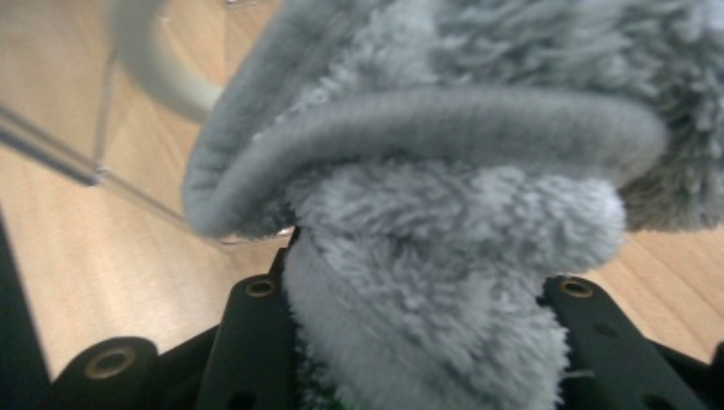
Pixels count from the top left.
Input: From the camera, how far is the point at <584, 316>?
Output: 0.069 m
Input: Does the camera see the point at <99, 333> from a shorter distance than the point at <113, 344>? Answer yes or no.
Output: No
Input: Estimate the distance that separates the point at <113, 344> and the point at <584, 316>.
Output: 0.085 m
Input: Check whether the distance from the camera to the point at <128, 110> exceeds 0.41 m. Answer yes or no.
Output: No
Input: what is distance of the point at <198, 253> to the camera
Output: 0.167 m
Input: The point at <19, 315> vs the point at <588, 301>: is the first one nearer the camera? Answer yes or no.
Output: No
